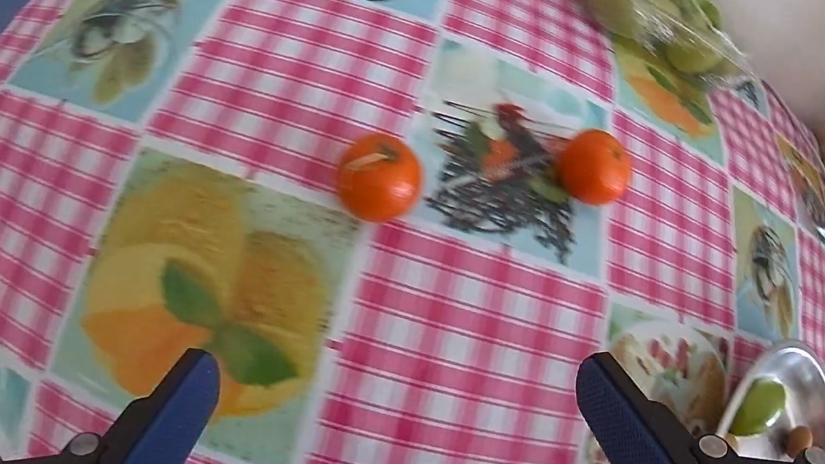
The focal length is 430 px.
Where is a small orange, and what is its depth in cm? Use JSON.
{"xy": [380, 171], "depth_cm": 16.7}
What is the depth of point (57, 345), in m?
0.14
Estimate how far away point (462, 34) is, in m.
0.24
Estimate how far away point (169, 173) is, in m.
0.18
